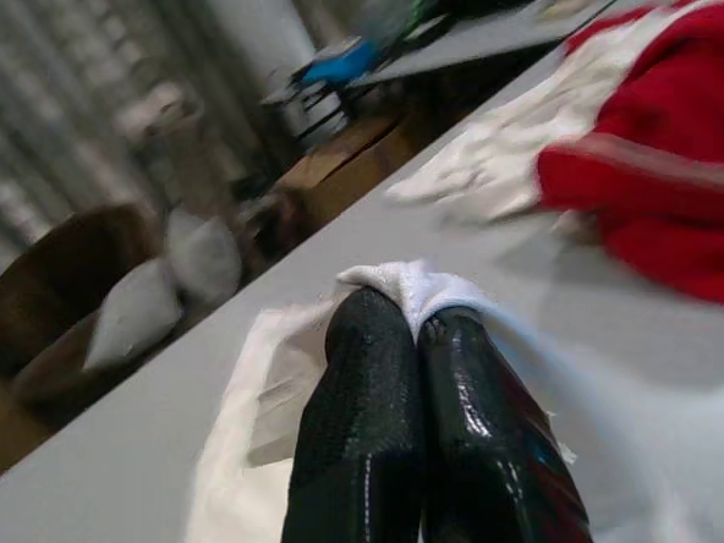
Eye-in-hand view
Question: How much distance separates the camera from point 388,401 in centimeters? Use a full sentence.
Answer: In this image, the depth of point 388,401 is roughly 6.2 cm.

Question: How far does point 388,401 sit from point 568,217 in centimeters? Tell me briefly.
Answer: The Euclidean distance from point 568,217 to point 388,401 measures 41.7 cm.

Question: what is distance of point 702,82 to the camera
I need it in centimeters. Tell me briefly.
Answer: The photo places point 702,82 at a depth of 34.5 cm.

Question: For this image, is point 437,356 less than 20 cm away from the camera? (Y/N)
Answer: Y

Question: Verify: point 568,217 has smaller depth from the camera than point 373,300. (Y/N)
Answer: N

